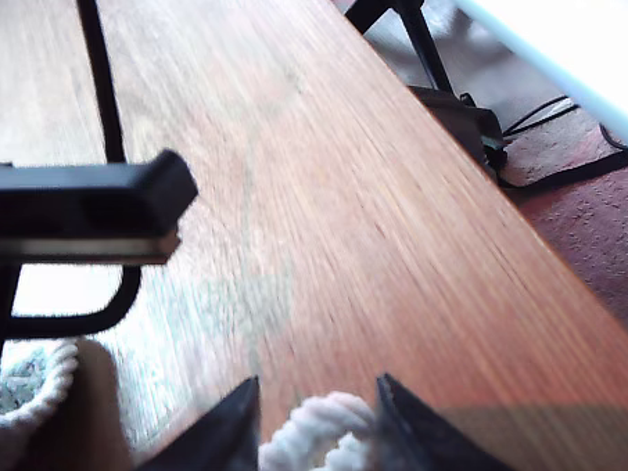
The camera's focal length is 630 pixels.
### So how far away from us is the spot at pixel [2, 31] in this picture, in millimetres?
400

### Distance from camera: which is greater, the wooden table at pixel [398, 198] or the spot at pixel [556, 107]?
spot at pixel [556, 107]

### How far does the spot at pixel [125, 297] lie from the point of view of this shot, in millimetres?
112

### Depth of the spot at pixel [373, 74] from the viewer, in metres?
0.193

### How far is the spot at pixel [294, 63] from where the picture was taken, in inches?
8.5

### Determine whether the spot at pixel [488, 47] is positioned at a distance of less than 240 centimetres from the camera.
yes

